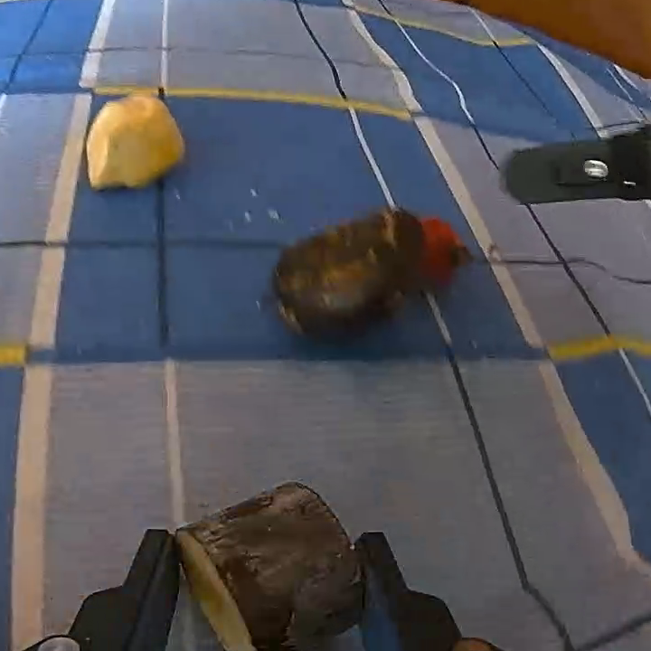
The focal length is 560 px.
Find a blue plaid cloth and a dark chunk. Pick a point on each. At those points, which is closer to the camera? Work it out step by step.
Blue plaid cloth: at (448, 494), depth: about 15.3 cm
Dark chunk: at (277, 598), depth: about 9.2 cm
Compare the depths: 9.2 < 15.3
Closer: dark chunk
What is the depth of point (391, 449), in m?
0.158
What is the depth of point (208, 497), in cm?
14.1
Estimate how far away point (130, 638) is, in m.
0.078
